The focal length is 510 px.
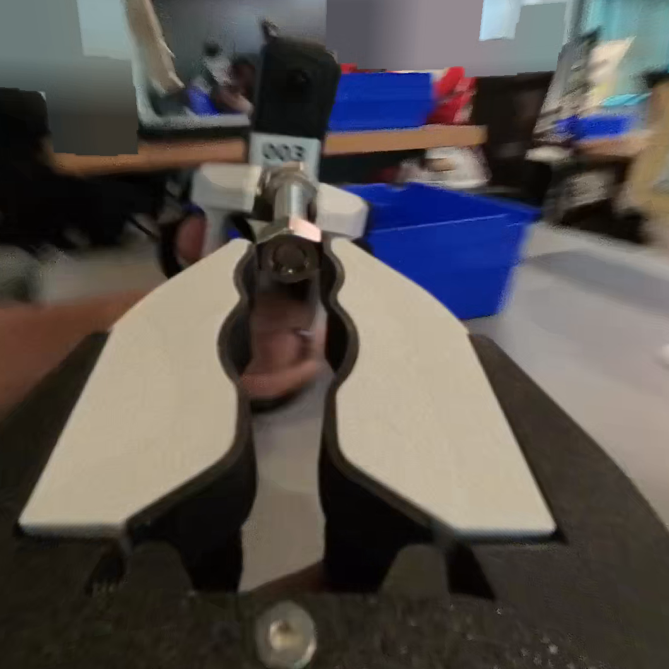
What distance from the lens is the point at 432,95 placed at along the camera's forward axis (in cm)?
100.5

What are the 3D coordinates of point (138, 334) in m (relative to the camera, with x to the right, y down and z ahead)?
(-0.037, -0.001, 0.091)

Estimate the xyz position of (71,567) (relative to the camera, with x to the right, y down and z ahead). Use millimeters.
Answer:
(-31, 26, 59)

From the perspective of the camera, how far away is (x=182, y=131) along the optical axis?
0.711 meters

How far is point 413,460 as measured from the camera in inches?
2.93

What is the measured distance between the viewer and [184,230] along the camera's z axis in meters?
0.203

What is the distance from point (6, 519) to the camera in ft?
0.205

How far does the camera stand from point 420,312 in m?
0.102

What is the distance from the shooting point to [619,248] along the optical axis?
73.1 centimetres

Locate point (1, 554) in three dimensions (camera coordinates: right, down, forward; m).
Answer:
(-0.039, 0.025, 0.059)

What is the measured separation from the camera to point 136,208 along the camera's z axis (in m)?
1.031

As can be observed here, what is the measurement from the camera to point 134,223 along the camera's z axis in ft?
3.581
